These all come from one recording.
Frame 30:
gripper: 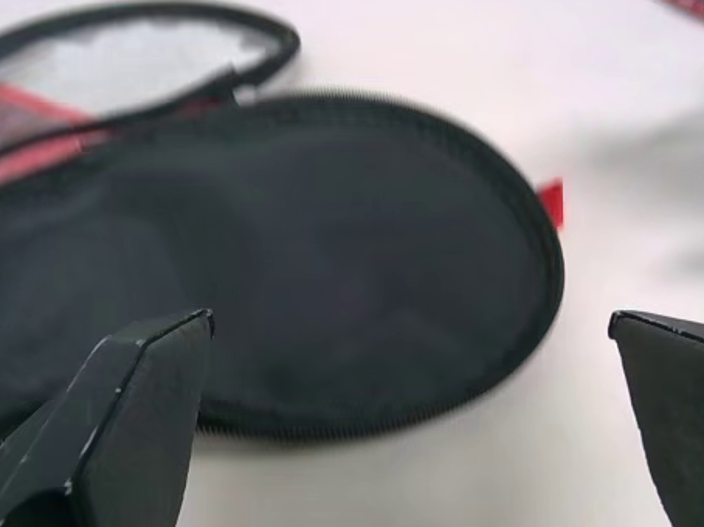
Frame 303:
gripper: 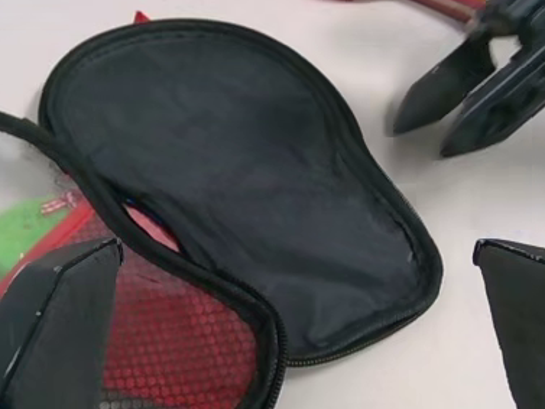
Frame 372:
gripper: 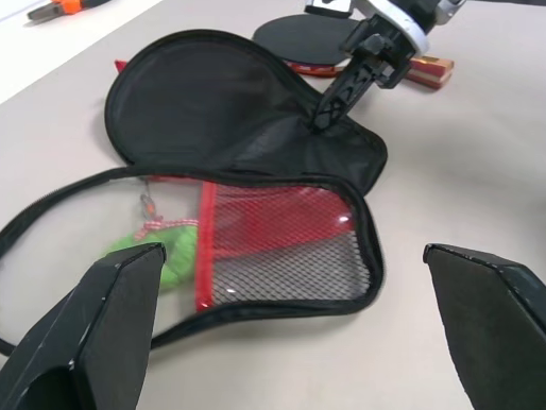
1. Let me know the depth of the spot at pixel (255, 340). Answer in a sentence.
The spot at pixel (255, 340) appears at a camera distance of 23.4 cm.
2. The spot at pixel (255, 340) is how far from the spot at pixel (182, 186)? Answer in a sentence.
The spot at pixel (182, 186) and the spot at pixel (255, 340) sit about 14.4 cm from each other.
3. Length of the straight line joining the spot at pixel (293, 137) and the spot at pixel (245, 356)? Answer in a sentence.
The vector from the spot at pixel (293, 137) to the spot at pixel (245, 356) has a length of 20.5 cm.
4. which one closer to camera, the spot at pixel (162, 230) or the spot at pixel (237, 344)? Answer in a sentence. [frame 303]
From the camera's viewpoint, the closer of the spot at pixel (162, 230) and the spot at pixel (237, 344) is the spot at pixel (237, 344).
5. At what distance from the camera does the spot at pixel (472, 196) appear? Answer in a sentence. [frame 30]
The range from the camera to the spot at pixel (472, 196) is 25.2 cm.
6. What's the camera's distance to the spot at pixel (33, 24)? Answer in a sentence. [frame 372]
The spot at pixel (33, 24) sits 61.2 cm from the camera.
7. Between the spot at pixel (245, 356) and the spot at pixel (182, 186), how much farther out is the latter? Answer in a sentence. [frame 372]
The depth gap between the spot at pixel (245, 356) and the farther spot at pixel (182, 186) is 9.9 cm.
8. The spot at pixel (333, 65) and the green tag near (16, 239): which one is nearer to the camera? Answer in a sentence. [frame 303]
Depth-wise, of the spot at pixel (333, 65) and the green tag near (16, 239), the nearer is the green tag near (16, 239).
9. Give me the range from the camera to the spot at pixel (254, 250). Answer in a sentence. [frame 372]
The spot at pixel (254, 250) has a depth from the camera of 27.6 cm.
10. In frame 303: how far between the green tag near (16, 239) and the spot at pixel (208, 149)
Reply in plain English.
Straight-line distance, the green tag near (16, 239) to the spot at pixel (208, 149): 10.7 cm.
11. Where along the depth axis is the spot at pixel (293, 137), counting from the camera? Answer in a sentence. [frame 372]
The image puts the spot at pixel (293, 137) at a depth of 37.1 cm.
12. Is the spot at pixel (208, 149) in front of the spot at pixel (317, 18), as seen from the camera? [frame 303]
yes
